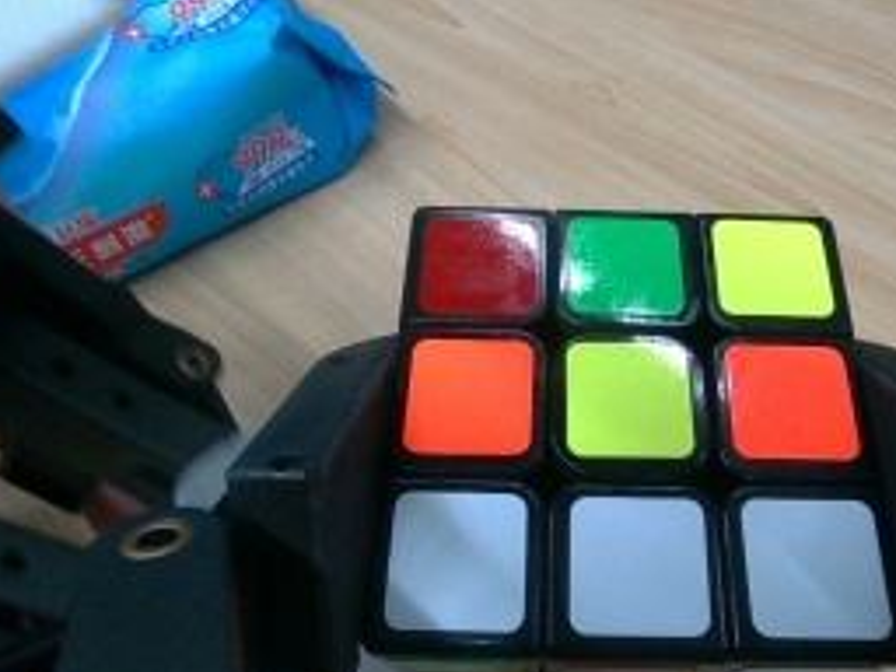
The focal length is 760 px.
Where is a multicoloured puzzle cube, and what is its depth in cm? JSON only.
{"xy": [635, 449], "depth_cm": 7.7}
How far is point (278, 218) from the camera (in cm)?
26.7
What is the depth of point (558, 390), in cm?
8.1
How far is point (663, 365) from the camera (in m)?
0.08
